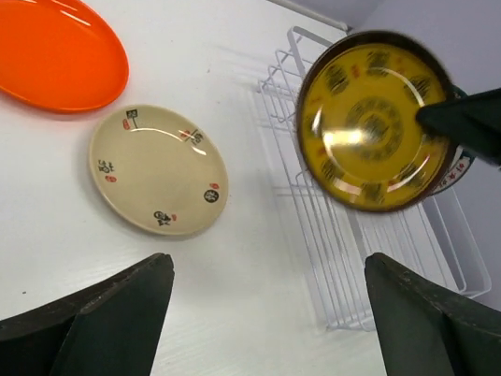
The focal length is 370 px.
Query: Are my finger tips less than 5 inches off from the cream plate located at (156,167)? Answer yes or no.
Result: no
